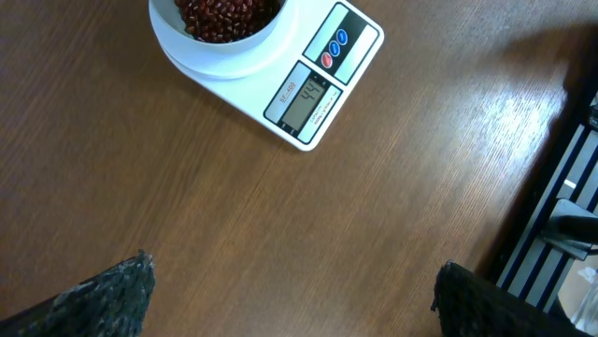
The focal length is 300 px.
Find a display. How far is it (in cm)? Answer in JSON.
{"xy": [312, 90], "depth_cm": 30.8}
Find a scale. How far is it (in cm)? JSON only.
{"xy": [287, 80], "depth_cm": 30.5}
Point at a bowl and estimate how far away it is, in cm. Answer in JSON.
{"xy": [256, 37], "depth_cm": 25.1}
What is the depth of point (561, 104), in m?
0.332
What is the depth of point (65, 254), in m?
0.314
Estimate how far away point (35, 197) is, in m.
0.316
